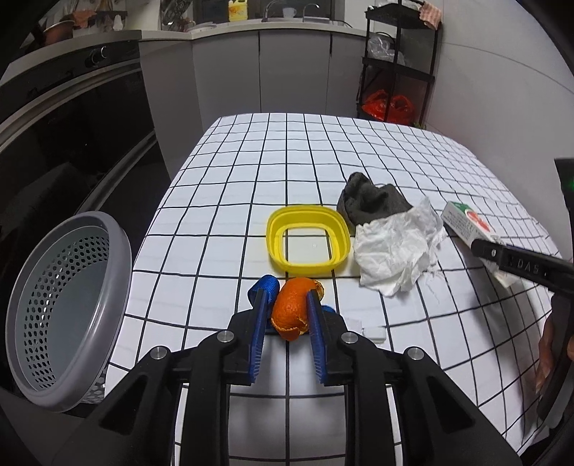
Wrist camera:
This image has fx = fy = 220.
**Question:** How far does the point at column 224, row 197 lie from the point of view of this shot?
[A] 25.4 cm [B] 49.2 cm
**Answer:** [A]

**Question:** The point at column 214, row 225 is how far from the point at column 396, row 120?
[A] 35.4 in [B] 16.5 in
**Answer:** [A]

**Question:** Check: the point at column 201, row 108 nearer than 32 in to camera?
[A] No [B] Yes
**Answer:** [A]

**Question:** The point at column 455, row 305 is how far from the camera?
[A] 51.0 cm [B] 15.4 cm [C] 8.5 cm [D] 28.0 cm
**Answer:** [B]

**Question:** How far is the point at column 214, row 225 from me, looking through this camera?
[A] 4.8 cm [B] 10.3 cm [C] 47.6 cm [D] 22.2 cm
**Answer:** [D]

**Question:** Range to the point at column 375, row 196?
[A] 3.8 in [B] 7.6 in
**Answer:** [B]

